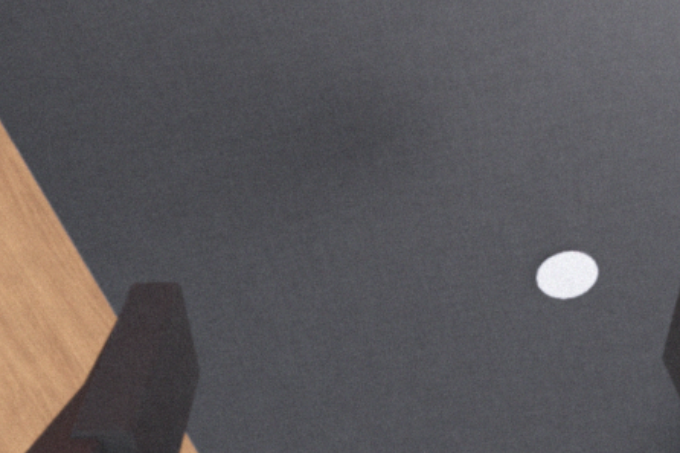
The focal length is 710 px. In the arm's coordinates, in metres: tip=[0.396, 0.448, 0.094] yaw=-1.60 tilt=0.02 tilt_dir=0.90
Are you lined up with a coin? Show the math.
Coin: pixel (566, 273)
Spot straight below the gripper: (413, 114)
Error right in the picture ≈ 0.054 m
Error up in the picture ≈ -0.065 m
Picture right, in the arm's axes = (cos(yaw), sin(yaw)) = (cos(-1.60), sin(-1.60)) = (-0.029, -1.000)
Picture up, in the arm's axes = (-sin(yaw), cos(yaw)) = (1.000, -0.029)
Move = error right * picture right + error up * picture up = 0.054 * (-0.029, -1.000) + (-0.065) * (1.000, -0.029) = (-0.067, -0.052) m
New position = tip + move = (0.396, 0.448) + (-0.067, -0.052) = (0.329, 0.396) m
Length of the move = sqrt((-0.067)^2 + (-0.052)^2) = 0.085 m
Lined up (within 0.02 m)? 0.085 >= 0.02, so no
